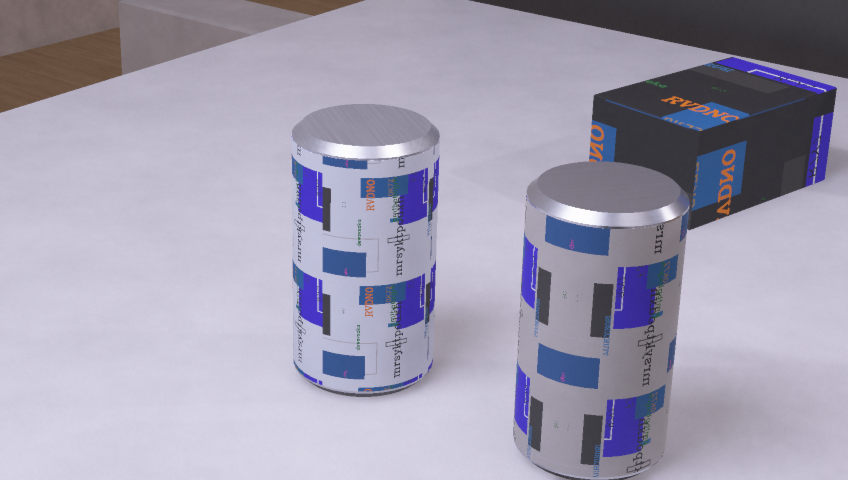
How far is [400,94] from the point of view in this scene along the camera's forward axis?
1.136 meters

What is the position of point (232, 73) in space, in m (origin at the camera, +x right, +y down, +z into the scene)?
(-0.143, -0.124, 1.172)

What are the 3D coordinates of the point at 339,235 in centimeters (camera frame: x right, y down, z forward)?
(-3.7, -0.2, 68.8)

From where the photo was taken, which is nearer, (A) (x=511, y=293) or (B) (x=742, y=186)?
(A) (x=511, y=293)

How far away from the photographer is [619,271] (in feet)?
2.025

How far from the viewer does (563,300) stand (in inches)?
24.72

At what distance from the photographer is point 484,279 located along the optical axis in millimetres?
845

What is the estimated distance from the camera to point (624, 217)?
0.611 meters

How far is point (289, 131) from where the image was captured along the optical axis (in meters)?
1.056

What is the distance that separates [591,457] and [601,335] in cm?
5.6

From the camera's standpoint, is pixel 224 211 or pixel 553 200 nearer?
pixel 553 200

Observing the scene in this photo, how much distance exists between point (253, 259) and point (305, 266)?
6.34 inches

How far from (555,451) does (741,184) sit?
333 millimetres

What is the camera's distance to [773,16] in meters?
1.284

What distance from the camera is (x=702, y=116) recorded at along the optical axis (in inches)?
35.90

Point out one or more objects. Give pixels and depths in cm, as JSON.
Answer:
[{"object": "can", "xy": [598, 318], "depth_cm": 62.6}]

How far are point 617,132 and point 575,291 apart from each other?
0.330 meters
